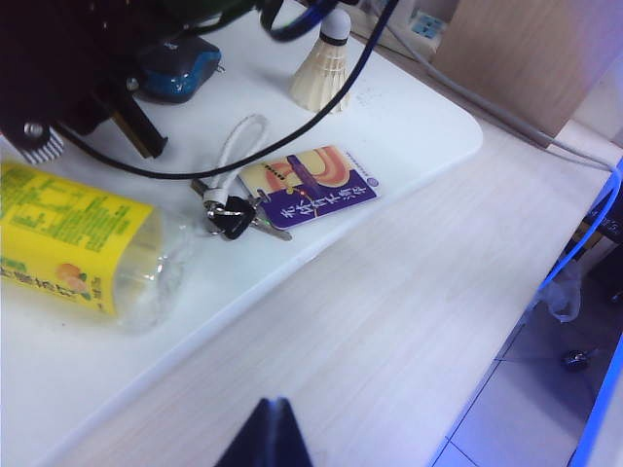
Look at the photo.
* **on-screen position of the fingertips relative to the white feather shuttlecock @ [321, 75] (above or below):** below
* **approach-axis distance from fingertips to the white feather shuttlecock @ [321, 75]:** 14 inches
